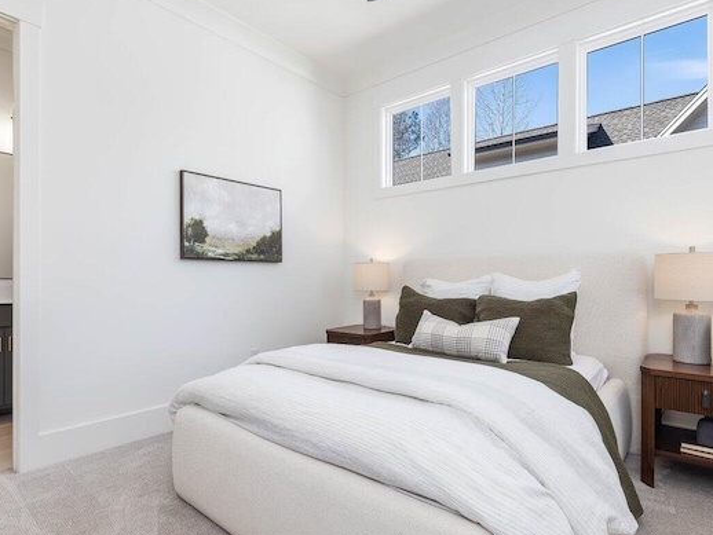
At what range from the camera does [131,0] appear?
9.44 feet

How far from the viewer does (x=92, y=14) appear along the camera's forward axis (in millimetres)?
2704

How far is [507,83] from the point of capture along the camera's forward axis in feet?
11.3

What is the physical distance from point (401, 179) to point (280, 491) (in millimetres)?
3160

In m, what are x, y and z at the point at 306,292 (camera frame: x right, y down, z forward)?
(-0.47, 0.23, 4.05)

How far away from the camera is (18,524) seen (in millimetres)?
1841

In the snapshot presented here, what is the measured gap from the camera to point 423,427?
1.29m

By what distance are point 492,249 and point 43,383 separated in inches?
121

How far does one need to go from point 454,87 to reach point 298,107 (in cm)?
140

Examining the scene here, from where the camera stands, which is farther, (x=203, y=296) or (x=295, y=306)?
(x=295, y=306)

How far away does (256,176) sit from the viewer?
143 inches

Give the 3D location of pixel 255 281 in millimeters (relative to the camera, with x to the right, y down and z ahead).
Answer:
(-838, 117, 3614)

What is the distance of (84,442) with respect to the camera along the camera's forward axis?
2.61 metres

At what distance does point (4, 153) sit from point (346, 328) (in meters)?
3.19

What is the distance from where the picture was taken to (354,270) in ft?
12.6

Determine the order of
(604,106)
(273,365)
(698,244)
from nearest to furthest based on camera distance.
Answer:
(273,365)
(698,244)
(604,106)

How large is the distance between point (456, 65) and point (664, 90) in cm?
150

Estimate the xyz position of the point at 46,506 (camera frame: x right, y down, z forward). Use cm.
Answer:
(-142, 110, 199)

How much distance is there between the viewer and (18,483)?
222 cm

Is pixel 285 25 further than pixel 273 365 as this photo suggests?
Yes

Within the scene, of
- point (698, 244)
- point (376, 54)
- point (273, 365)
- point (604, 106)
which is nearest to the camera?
point (273, 365)

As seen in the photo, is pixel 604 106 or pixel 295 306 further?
pixel 295 306

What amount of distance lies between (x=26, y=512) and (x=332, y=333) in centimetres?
220
